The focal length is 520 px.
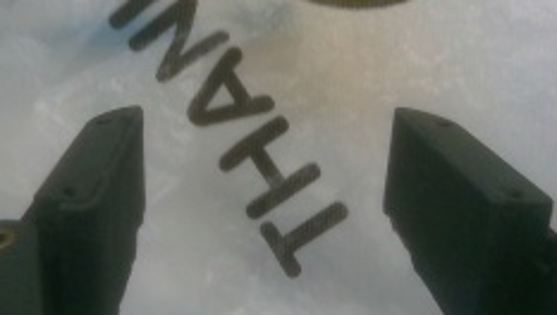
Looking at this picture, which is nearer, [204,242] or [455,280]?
[455,280]

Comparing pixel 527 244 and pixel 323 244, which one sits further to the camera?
pixel 323 244

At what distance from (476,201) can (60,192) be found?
0.058 meters

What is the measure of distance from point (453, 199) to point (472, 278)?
0.46 inches

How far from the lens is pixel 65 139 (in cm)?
21.5

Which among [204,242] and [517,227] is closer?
[517,227]

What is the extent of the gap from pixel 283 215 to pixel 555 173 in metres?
0.104

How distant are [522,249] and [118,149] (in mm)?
61

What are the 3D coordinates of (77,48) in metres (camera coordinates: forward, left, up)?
(0.238, 0.097, 0.052)

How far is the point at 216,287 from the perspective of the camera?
0.185 m

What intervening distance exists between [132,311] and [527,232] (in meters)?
0.141

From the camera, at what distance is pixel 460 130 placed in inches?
3.71

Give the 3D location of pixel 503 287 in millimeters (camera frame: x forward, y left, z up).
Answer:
(77, -30, -18)

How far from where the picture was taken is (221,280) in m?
0.186

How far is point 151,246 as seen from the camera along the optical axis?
0.629ft

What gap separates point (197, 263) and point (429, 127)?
0.118 metres

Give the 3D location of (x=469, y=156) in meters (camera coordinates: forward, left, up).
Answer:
(0.086, -0.030, 0.000)

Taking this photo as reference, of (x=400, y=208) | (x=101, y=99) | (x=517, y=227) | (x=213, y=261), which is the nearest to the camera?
(x=517, y=227)

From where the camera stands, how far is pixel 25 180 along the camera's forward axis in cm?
20.4

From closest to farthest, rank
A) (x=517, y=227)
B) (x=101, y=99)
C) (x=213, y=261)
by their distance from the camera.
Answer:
(x=517, y=227), (x=213, y=261), (x=101, y=99)

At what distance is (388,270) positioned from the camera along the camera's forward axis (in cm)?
18.8

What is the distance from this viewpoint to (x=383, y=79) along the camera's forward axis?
0.227 m

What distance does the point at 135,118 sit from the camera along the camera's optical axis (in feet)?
0.312
